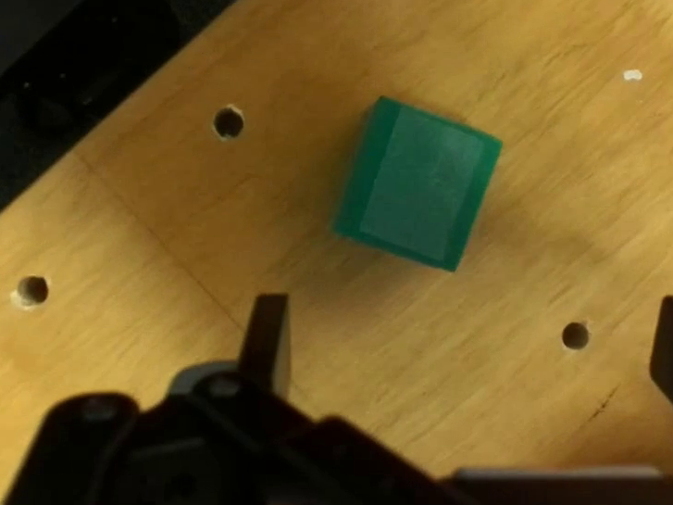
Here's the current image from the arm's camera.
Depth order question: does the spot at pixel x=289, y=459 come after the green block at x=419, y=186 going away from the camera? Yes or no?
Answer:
no
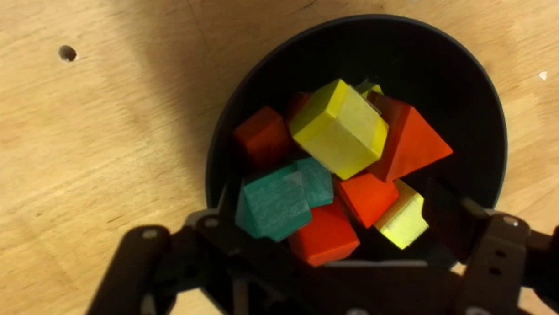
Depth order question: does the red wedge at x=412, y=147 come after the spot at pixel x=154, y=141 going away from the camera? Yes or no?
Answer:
no
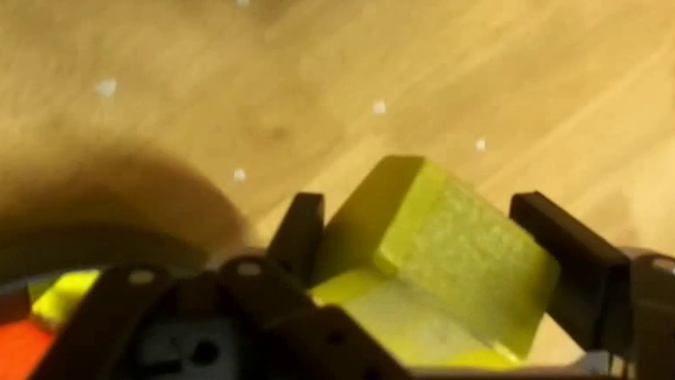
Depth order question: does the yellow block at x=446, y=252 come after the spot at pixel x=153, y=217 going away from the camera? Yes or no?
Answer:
no
